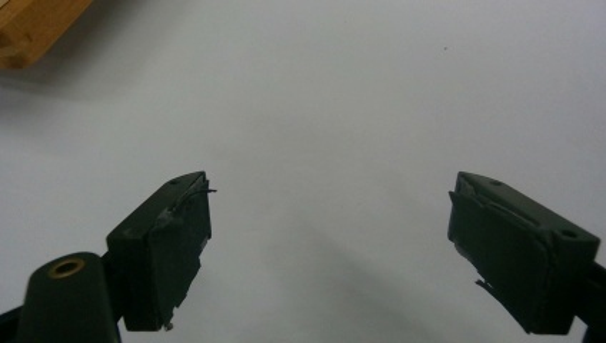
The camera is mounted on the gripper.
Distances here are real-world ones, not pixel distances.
The segment joining the spot at pixel (242,313) and the spot at pixel (436,249) has a length of 8.8 centimetres.
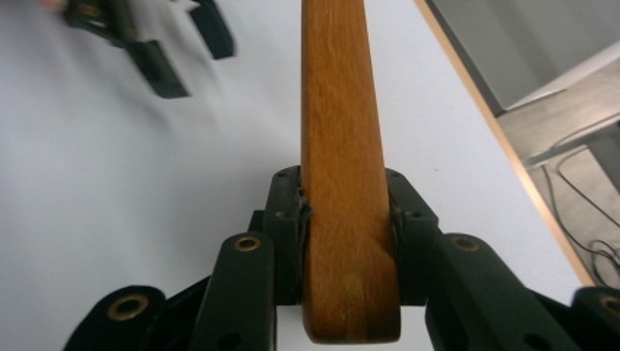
The segment joining the spot at pixel (595,76) and the spot at pixel (552,202) has a length of 156.8 centimetres.
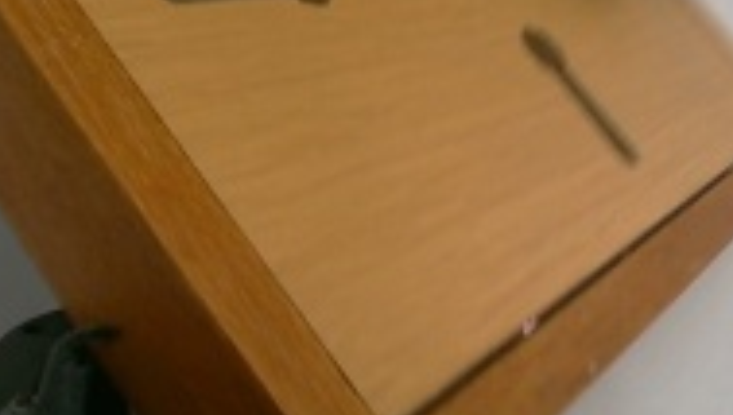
The segment joining the spot at pixel (537,207) and the spot at pixel (428,176) has a length of 1.9 centimetres.
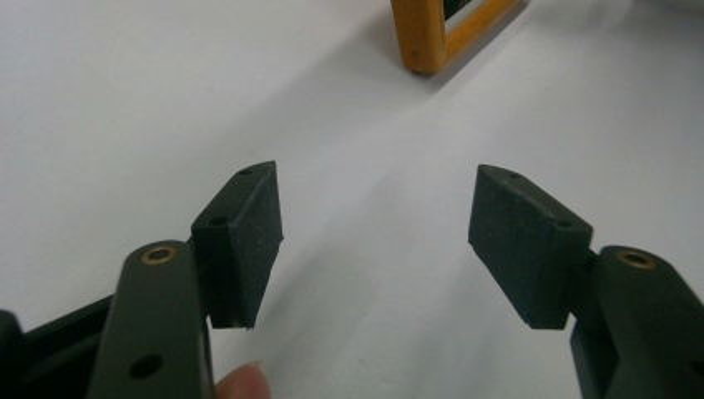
The segment joining the spot at pixel (165,55) and the spot at pixel (510,54) has a length of 18.6 centimetres.
